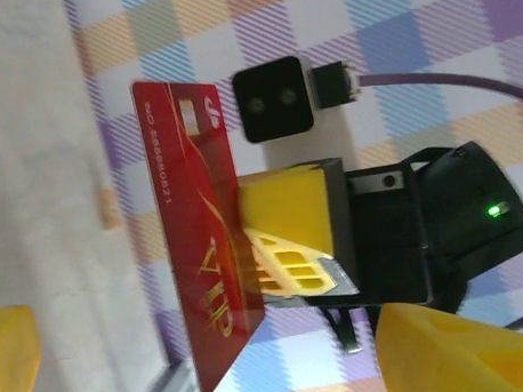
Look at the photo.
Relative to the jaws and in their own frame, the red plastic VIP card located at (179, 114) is 0.007 m left, 0.025 m up and 0.058 m forward.
